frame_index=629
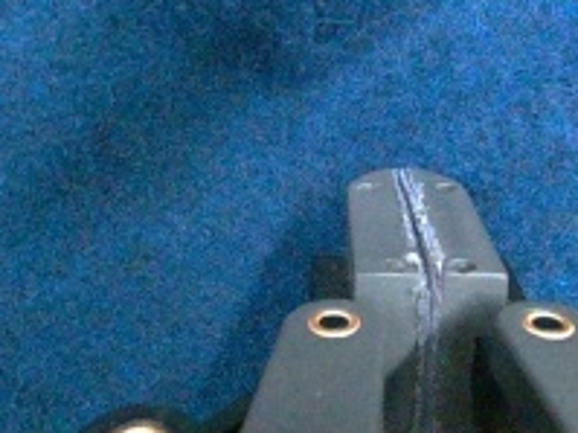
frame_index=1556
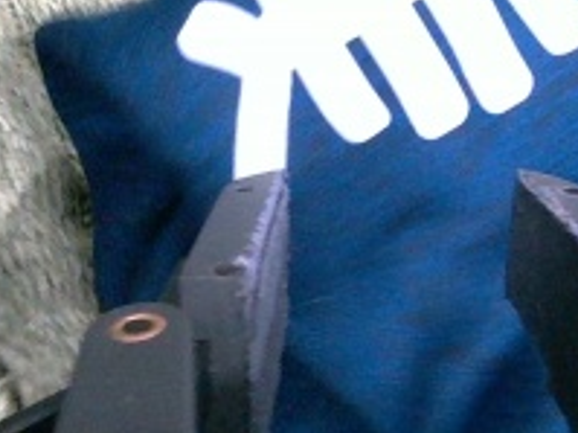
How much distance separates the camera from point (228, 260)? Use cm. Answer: 7.7
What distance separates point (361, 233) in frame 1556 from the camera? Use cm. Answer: 15.8
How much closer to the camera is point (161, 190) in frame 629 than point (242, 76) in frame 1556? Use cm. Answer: 2.6
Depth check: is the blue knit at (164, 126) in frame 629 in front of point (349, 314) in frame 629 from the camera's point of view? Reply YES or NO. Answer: NO.
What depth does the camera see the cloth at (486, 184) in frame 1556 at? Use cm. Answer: 16.1
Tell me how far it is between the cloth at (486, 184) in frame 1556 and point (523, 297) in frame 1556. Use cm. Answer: 7.0
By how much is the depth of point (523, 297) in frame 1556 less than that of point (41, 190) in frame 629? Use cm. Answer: 4.1
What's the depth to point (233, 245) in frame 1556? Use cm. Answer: 8.1
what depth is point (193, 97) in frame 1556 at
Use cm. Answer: 15.7
